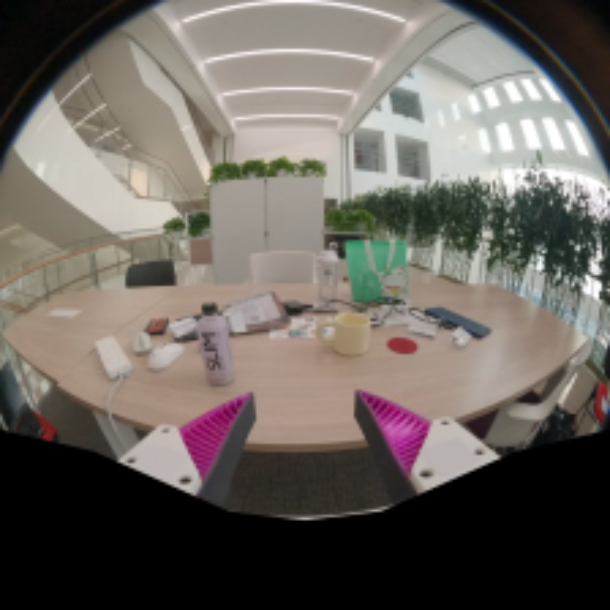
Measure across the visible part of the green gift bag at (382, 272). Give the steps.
Actual span ≈ 24.1 cm
Endpoints: (349, 272), (407, 272)
Span in the image = 407 - 349 = 58 px
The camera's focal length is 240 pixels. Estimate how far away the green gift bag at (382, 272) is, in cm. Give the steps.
Distance = focal length × actual span / span in the image = 240 × 24.1 / 58 = 99.7 cm
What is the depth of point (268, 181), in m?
2.94
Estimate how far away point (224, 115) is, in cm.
475.4
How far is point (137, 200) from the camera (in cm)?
362.7
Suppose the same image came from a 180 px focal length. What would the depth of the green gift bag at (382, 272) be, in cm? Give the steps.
Distance = focal length × actual span / span in the image = 180 × 24.1 / 58 = 74.8 cm
